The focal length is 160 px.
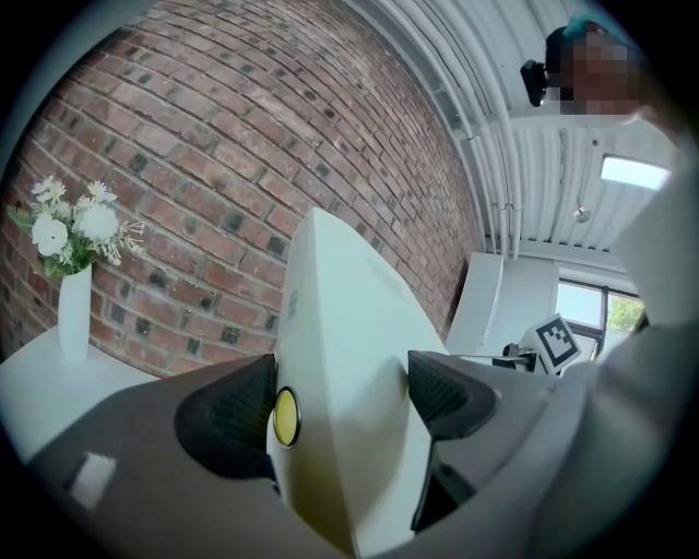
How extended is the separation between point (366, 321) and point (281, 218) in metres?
0.350

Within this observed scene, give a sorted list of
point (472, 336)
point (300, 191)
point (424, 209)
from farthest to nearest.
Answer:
point (472, 336) → point (424, 209) → point (300, 191)

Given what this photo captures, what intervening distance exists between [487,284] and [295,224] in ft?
4.546

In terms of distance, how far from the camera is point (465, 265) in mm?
1336

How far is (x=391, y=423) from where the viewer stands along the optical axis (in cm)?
6.4

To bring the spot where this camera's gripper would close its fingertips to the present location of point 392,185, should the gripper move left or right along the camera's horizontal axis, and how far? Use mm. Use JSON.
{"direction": "right", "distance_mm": 163}

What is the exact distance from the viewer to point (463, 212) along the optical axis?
1.143 meters

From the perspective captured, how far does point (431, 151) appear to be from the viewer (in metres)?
0.731

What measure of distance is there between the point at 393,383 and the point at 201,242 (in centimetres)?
38.9

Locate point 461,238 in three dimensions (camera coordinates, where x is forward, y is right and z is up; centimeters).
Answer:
(115.9, 91.8, 31.3)

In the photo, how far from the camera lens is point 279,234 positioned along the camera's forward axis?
0.361 metres

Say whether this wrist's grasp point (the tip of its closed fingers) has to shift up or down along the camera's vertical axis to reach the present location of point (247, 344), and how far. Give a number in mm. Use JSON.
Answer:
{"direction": "down", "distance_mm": 110}

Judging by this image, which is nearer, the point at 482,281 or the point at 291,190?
the point at 291,190

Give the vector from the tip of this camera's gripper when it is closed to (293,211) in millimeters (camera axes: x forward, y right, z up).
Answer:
(262, -139, 213)

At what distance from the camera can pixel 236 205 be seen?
29.4cm

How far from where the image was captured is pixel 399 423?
6.7cm

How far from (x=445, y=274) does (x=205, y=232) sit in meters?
1.197

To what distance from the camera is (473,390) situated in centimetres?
4.1

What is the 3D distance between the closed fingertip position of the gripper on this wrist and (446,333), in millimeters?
1500

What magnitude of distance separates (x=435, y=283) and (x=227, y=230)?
1.012m

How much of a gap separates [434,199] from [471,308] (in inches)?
33.68

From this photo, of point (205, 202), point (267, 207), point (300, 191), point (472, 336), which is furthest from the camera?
point (472, 336)

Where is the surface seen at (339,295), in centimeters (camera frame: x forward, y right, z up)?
(9.5, -0.5, -1.1)

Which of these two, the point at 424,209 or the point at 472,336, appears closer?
the point at 424,209

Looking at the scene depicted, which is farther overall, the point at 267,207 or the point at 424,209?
the point at 424,209

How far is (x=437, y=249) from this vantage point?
875mm

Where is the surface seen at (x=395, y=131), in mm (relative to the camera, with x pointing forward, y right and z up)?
(540, 202, 609)
